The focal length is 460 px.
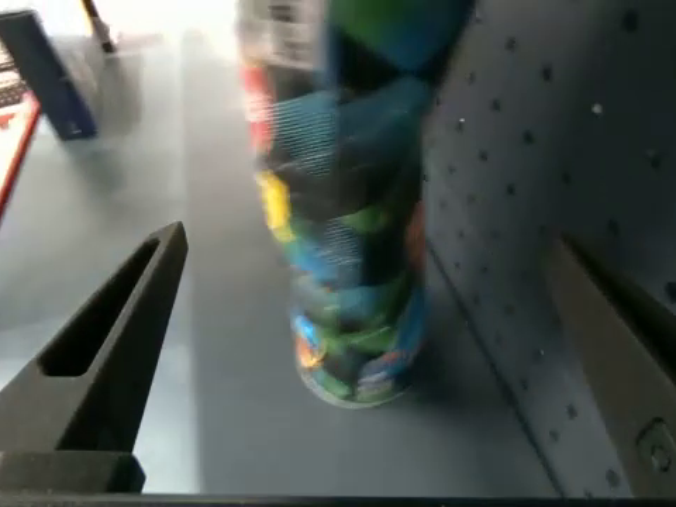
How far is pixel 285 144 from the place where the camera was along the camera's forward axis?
138 millimetres

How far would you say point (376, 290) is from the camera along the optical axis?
175 mm

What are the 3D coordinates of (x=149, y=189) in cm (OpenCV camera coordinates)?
(-14.6, -5.0, 35.1)

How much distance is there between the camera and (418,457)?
0.212m

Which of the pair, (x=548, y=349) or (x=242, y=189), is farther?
(x=242, y=189)

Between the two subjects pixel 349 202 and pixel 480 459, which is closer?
pixel 349 202

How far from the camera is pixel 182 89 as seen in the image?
45.7 centimetres

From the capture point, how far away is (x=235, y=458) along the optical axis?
21.6cm

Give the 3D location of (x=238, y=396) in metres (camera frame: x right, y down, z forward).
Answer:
(-0.052, 0.074, 0.236)

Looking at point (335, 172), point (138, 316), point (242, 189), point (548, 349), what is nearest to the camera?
point (138, 316)

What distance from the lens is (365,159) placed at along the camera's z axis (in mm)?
137

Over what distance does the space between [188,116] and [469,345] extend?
0.325m

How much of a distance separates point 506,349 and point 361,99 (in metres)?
0.156

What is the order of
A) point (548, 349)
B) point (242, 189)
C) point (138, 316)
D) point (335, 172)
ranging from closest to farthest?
point (138, 316) < point (335, 172) < point (548, 349) < point (242, 189)

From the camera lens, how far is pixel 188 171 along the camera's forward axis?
0.365 meters

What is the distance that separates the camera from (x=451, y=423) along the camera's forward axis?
0.222 m

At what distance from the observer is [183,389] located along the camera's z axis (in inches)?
9.48

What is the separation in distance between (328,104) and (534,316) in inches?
5.26

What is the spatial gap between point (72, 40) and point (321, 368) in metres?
0.407

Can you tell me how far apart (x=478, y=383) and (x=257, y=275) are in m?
0.145

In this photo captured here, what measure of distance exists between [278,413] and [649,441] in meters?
0.179

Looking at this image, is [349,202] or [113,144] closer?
[349,202]

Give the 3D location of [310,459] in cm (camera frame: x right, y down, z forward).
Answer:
(-1.3, 9.7, 21.4)
